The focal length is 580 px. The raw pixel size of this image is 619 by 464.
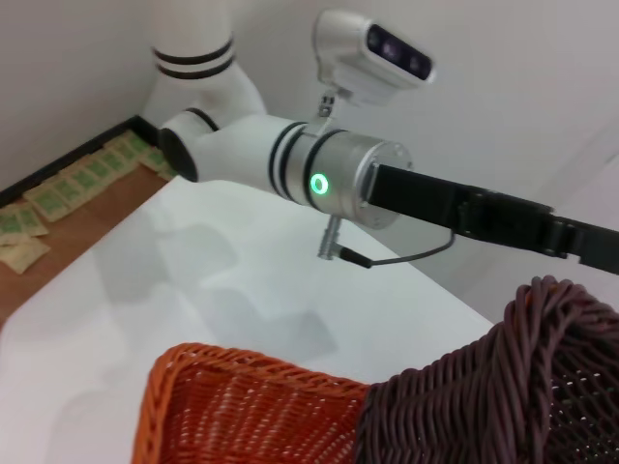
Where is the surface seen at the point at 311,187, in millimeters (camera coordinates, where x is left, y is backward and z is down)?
(3, -421, -33)

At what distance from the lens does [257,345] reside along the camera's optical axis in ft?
1.774

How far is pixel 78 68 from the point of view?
1.355m

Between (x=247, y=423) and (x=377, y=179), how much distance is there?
0.636 ft

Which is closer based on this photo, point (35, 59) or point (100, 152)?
point (35, 59)

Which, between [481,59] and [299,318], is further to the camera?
[481,59]

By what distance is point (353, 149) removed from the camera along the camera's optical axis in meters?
0.406

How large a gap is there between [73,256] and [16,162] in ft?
0.875

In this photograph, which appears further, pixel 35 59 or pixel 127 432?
pixel 35 59

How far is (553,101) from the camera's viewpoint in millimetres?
1346

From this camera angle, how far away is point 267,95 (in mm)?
1596

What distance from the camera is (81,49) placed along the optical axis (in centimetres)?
130.3

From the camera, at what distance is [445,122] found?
57.80 inches

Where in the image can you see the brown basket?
(513,387)

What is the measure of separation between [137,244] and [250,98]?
183 millimetres

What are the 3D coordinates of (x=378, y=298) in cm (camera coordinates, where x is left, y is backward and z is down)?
(-7.4, -69.2, 7.7)

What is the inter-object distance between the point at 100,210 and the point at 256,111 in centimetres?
133.9

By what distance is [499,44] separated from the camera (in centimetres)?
132.4
